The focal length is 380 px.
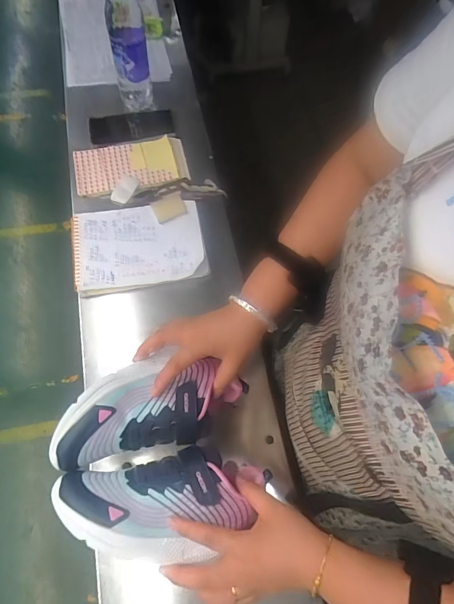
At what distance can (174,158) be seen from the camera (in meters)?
0.699

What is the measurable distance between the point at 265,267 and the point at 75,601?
0.476 m

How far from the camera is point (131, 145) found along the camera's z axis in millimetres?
698

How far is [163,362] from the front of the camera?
43.0 centimetres

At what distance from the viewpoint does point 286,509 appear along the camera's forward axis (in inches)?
14.28

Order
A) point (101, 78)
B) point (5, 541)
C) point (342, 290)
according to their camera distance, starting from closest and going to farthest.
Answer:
point (342, 290)
point (5, 541)
point (101, 78)

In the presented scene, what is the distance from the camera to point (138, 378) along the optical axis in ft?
1.338

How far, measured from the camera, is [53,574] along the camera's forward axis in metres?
0.478

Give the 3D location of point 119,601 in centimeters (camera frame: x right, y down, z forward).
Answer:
(-13.0, 36.3, 45.3)

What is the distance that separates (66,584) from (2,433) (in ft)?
0.706

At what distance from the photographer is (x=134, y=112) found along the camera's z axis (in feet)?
2.437

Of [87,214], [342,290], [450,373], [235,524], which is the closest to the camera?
[450,373]

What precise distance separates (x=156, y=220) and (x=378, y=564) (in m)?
0.549

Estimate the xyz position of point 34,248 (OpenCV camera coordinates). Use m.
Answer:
(-0.332, -0.093, 0.646)

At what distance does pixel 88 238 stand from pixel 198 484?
0.432 m

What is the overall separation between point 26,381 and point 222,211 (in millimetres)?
423

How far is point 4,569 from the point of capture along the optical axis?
48.0 centimetres

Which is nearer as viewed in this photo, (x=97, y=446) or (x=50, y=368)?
(x=97, y=446)

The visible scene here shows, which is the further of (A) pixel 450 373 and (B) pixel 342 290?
(B) pixel 342 290

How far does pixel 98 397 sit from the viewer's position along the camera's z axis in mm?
383

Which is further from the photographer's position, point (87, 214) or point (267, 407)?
point (267, 407)

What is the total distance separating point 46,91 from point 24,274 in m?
0.434

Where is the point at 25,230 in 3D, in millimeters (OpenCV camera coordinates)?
(-358, -128, 668)
